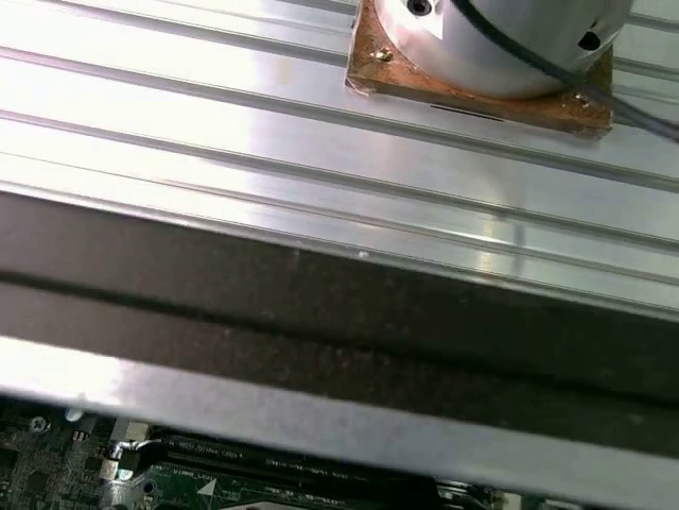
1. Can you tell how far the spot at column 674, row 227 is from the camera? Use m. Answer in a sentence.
The depth at the spot at column 674, row 227 is 0.220 metres.
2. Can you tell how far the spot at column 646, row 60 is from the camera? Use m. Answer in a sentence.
The depth at the spot at column 646, row 60 is 0.242 metres.
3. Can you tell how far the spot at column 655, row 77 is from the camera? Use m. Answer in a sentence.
The depth at the spot at column 655, row 77 is 0.240 metres.
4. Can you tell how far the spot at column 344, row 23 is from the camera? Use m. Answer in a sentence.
The depth at the spot at column 344, row 23 is 0.225 metres.
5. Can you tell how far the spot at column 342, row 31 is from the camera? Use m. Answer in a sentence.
The depth at the spot at column 342, row 31 is 0.224 metres.
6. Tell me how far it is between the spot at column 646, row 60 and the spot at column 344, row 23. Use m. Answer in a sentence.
The 3D distance between the spot at column 646, row 60 and the spot at column 344, row 23 comes to 0.178 metres.
